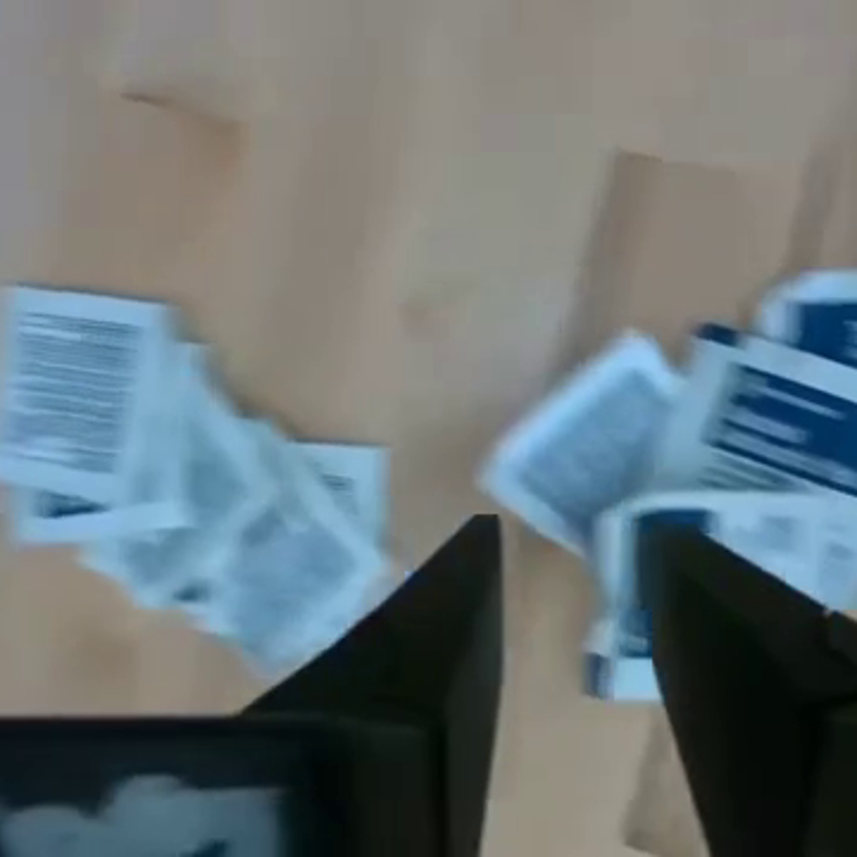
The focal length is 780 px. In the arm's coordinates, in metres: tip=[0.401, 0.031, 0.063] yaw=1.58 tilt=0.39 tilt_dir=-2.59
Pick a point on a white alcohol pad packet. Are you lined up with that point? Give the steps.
White alcohol pad packet: pixel (570, 463)
Where the gripper would land: (621, 504)
Offset right in the image ≈ -0.012 m
Offset up in the image ≈ 0.009 m
Image right, in the arm's axes = (cos(yaw), sin(yaw)) = (cos(1.58), sin(1.58)) = (-0.009, 1.000)
Image up, in the arm's axes = (-sin(yaw), cos(yaw)) = (-1.000, -0.009)
Move = offset right × image right + offset up × image up = -0.012 × (-0.009, 1.000) + 0.009 × (-1.000, -0.009) = (-0.009, -0.012) m
New position = tip + move = (0.401, 0.031) + (-0.009, -0.012) = (0.392, 0.019) m
Distance to move = √((-0.009)² + (-0.012)²) = 0.015 m
Lined up (within 0.02 m)? 0.015 < 0.02, so yes
